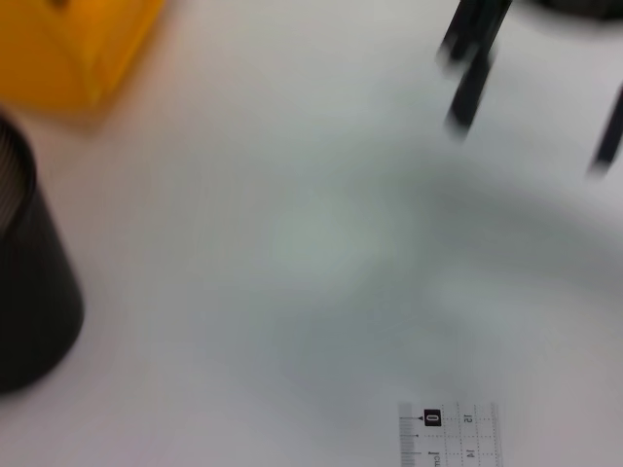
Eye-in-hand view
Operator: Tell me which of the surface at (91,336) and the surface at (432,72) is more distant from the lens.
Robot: surface at (432,72)
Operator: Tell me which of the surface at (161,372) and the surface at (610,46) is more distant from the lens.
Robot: surface at (610,46)
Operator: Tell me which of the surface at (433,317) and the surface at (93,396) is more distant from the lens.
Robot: surface at (433,317)
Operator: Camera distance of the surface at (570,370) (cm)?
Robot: 33.3
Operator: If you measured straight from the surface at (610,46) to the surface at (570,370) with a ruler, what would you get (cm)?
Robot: 31.4
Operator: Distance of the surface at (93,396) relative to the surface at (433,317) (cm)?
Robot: 18.6
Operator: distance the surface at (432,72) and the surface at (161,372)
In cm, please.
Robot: 30.3
